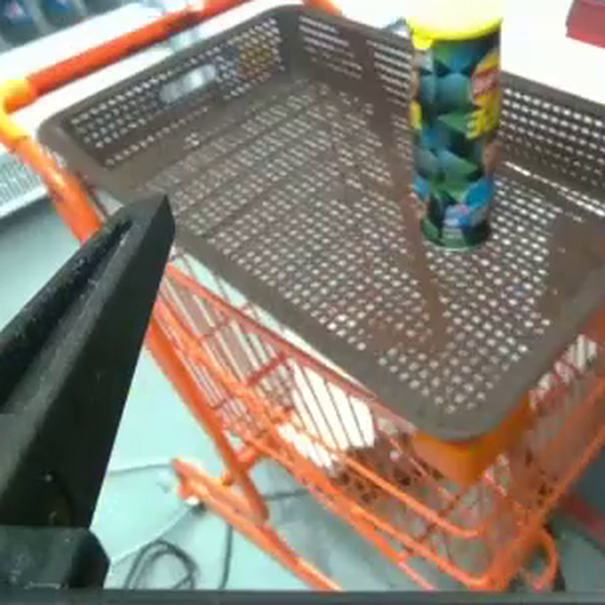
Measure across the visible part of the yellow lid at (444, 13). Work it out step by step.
Physical size ≈ 6.0 cm
Edges: (410, 13), (500, 13)
Size in pixels = 500 − 410 = 90 px
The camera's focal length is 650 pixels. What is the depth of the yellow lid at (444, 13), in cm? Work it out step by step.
Distance from the camera = focal length × physical size ÷ size in pixels = 650 × 6.0 ÷ 90 = 43.3 cm
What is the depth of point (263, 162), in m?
0.675
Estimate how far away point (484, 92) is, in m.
0.460
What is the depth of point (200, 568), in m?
1.135
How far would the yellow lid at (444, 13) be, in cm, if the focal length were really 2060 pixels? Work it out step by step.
Distance from the camera = focal length × physical size ÷ size in pixels = 2060 × 6.0 ÷ 90 = 137.3 cm
